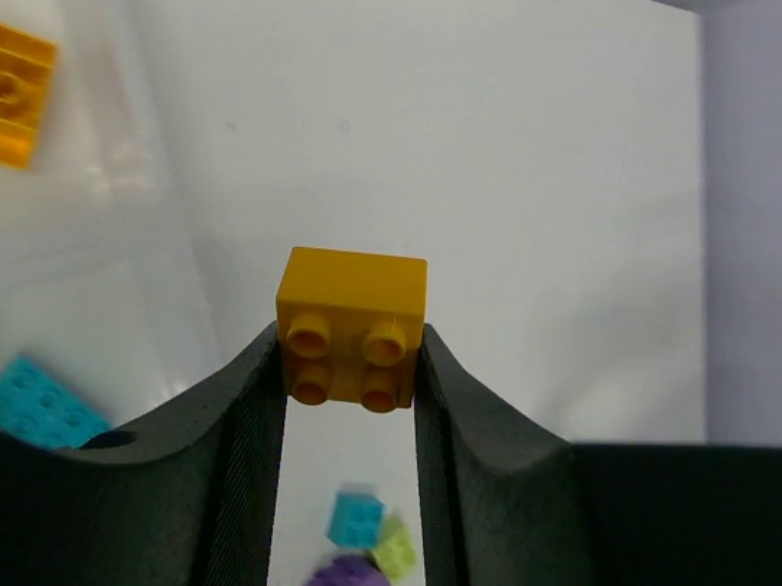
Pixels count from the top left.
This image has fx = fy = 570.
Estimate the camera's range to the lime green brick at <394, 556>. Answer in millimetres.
411 millimetres
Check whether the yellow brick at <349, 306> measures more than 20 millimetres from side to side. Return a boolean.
True
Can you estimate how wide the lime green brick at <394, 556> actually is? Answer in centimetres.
3.2 centimetres
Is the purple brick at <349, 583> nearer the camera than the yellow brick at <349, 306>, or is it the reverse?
The yellow brick
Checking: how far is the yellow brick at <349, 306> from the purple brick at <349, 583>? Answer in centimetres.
33.7 centimetres
